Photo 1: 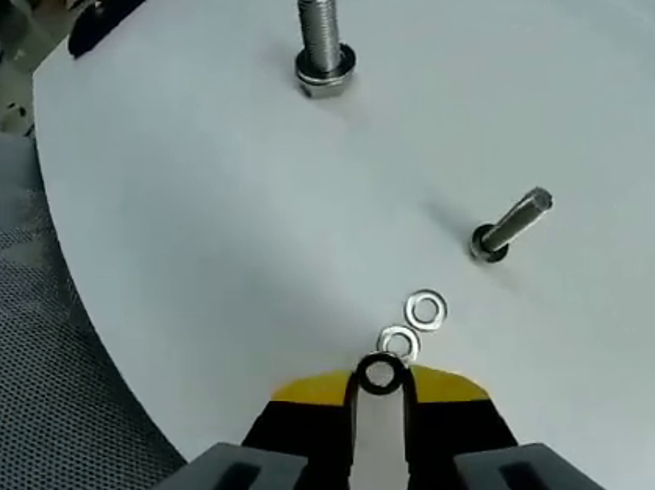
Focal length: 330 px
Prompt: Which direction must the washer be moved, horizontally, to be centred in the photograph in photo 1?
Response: left

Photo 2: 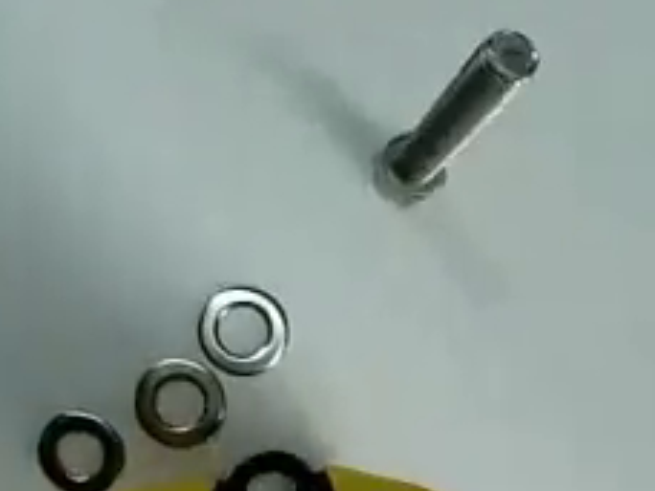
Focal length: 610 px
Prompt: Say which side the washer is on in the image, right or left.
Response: left

